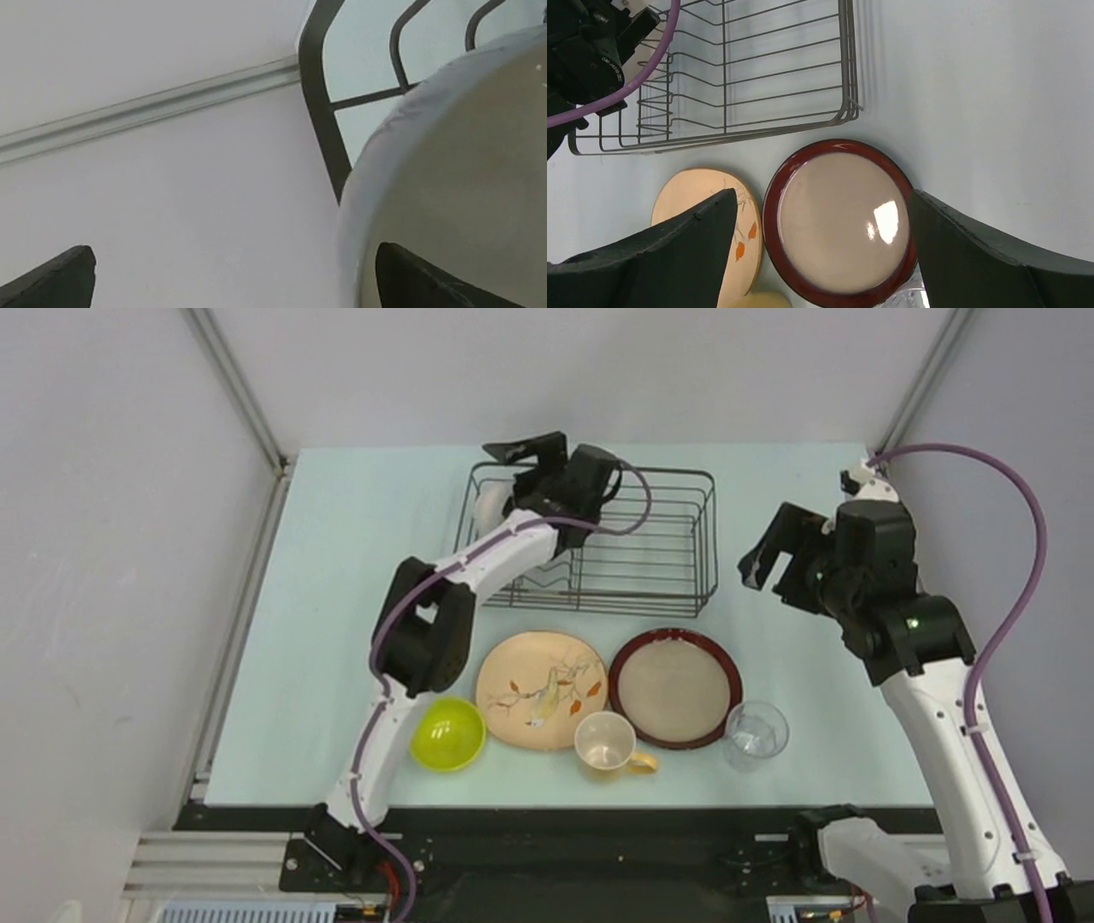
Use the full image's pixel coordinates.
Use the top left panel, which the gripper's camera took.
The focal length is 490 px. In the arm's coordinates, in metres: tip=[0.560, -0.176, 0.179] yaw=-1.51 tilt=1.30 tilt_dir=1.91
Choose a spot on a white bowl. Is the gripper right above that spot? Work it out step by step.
White bowl: at (500, 199)
Spot straight below the gripper: (514, 169)
Error right in the picture ≈ 0.007 m (measured in the arm's xy plane; from this camera angle, the point appears left of the landing spot)
Error up in the picture ≈ -0.005 m
Picture right, in the arm's axes = (cos(yaw), sin(yaw)) = (cos(-1.51), sin(-1.51)) = (0.061, -0.998)
Picture up, in the arm's axes = (-sin(yaw), cos(yaw)) = (0.998, 0.061)
Move = error right × picture right + error up × picture up = 0.007 × (0.061, -0.998) + (-0.005) × (0.998, 0.061) = (-0.005, -0.007) m
Target = tip + move = (0.560, -0.176) + (-0.005, -0.007) = (0.555, -0.183) m
Distance to move = √((-0.005)² + (-0.007)²) = 0.009 m
Lined up (within 0.02 m)? 0.009 < 0.02, so yes
